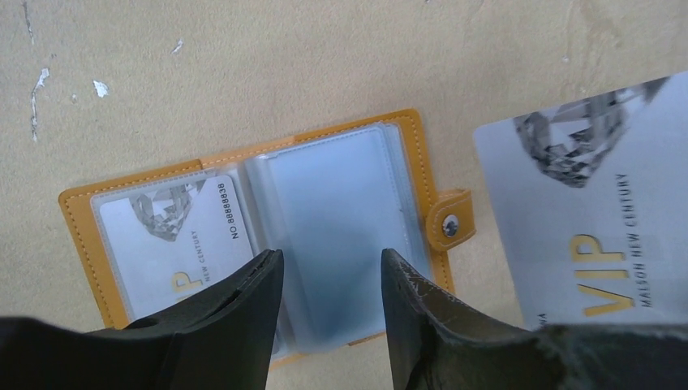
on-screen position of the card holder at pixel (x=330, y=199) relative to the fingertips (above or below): above
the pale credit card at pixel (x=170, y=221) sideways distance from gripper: 0.068 metres left
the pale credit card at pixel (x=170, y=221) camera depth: 0.147 metres
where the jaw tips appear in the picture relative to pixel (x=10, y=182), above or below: below
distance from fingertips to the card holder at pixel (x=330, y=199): 0.026 metres
